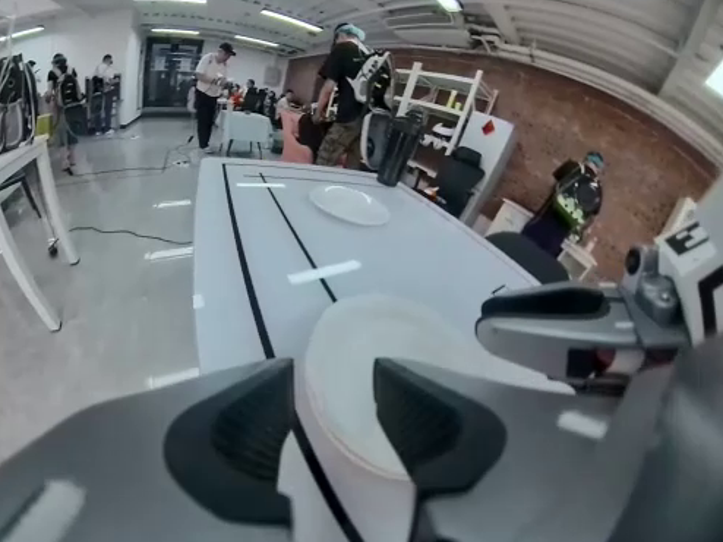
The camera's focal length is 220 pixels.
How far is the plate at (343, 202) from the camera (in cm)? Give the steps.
True size ≈ 15.1 cm
Opposite edges: (312, 192), (388, 217)
Size in pixels = sqrt((388 - 312)^2 + (217 - 192)^2) = 80 px
Depth = focal length * true size / size in pixels = 220 * 15.1 / 80 = 41.5 cm
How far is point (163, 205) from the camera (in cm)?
164.3
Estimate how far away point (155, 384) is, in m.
0.680
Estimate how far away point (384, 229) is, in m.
0.372
